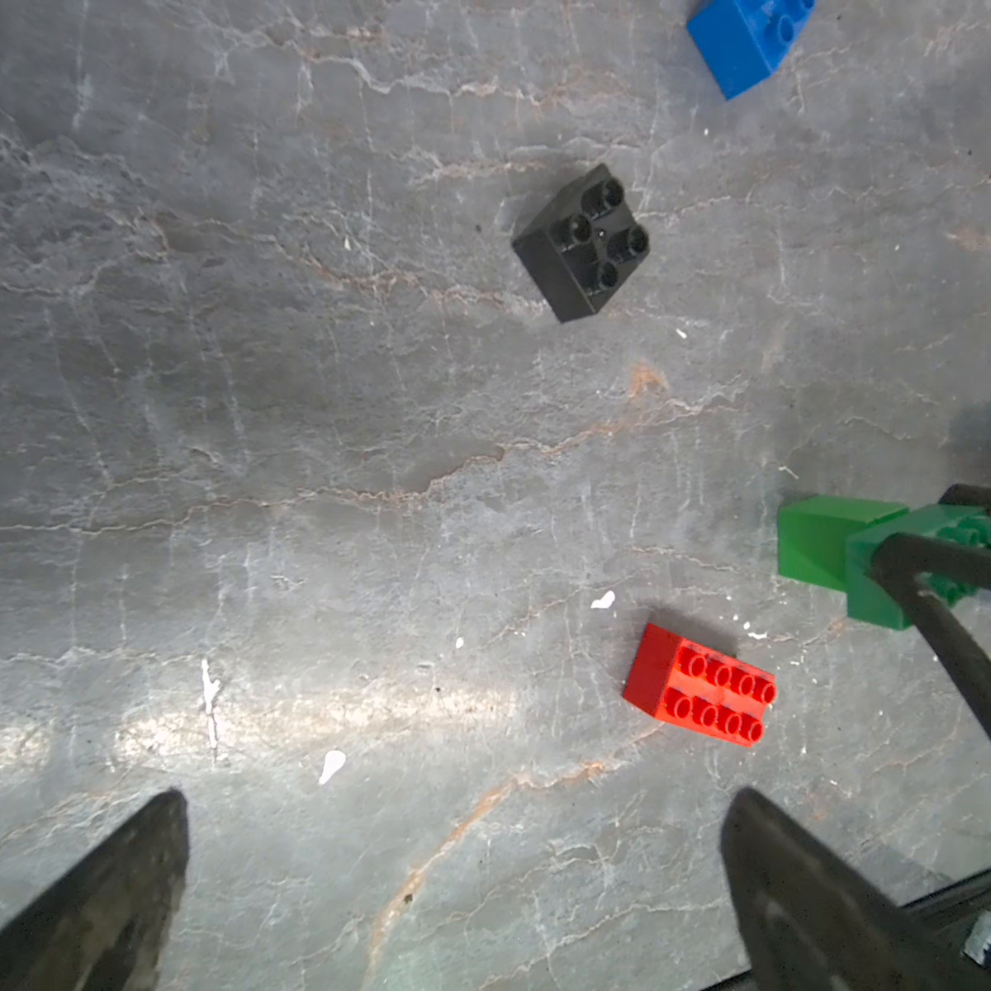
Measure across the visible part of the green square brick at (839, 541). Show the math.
Actual size ≈ 3.8 cm
Edges: (834, 589), (844, 497)
Size in pixels = √((844 − 834)² + (589 − 497)²) = 93 px
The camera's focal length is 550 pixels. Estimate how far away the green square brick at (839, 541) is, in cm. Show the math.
Depth = focal length × actual size / size in pixels = 550 × 3.8 / 93 = 22.5 cm
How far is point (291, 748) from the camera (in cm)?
17.3
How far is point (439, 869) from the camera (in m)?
0.202
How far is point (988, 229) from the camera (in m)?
0.308
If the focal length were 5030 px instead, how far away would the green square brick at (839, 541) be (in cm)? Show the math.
Depth = focal length × actual size / size in pixels = 5030 × 3.8 / 93 = 205.5 cm
